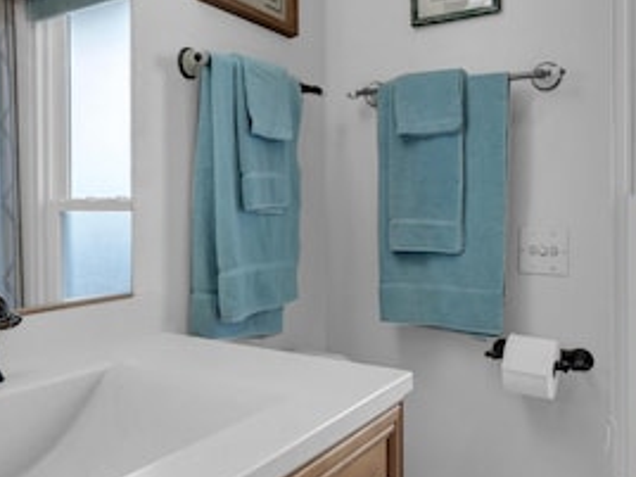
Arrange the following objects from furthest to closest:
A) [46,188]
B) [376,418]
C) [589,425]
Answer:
[589,425], [46,188], [376,418]

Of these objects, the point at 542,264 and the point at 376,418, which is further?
the point at 542,264

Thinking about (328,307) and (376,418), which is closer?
(376,418)

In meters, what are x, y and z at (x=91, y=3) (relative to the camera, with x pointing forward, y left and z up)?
(1.22, 0.45, 0.46)

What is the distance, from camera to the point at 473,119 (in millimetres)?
1647

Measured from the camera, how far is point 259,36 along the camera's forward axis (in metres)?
1.69

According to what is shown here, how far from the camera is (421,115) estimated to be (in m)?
1.68

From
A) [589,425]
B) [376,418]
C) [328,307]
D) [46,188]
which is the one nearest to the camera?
[376,418]

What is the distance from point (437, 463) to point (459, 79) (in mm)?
1050

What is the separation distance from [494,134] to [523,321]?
485 mm

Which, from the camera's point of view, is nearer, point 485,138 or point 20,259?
point 20,259

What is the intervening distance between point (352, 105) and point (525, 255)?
0.67 meters

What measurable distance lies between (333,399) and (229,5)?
105cm

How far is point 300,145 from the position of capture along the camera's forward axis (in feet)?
6.11

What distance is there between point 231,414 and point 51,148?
0.64m

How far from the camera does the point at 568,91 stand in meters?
1.62

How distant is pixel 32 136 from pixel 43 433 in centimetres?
54

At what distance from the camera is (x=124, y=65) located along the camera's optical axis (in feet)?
4.23

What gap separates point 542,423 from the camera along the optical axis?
5.52ft

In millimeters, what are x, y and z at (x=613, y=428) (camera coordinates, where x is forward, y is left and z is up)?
(1586, -695, -450)

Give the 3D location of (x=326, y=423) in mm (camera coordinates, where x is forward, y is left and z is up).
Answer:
(779, -7, -223)

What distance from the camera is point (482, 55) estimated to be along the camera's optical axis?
5.66ft

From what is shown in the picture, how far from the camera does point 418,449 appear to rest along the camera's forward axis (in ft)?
6.10
